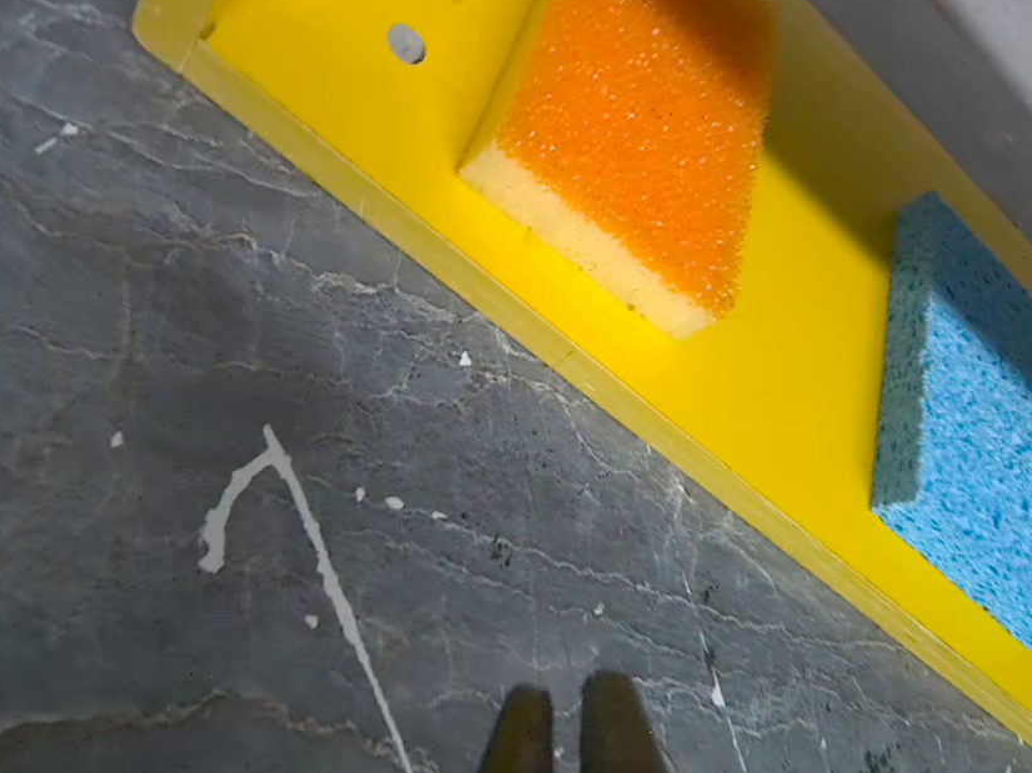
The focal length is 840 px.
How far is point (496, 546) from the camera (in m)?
0.174
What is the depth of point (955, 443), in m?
0.244
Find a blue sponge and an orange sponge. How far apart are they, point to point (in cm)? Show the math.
Blue sponge: at (967, 465), depth ~ 24.2 cm
Orange sponge: at (617, 141), depth ~ 19.6 cm
Gap across the image ~ 13.2 cm
Depth gap = 24.2 - 19.6 = 4.6 cm
Straight-line distance = sqrt(gap across the image**2 + depth gap**2) = sqrt(13.2**2 + 4.6**2) = 14.0 cm
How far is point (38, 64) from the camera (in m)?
0.156
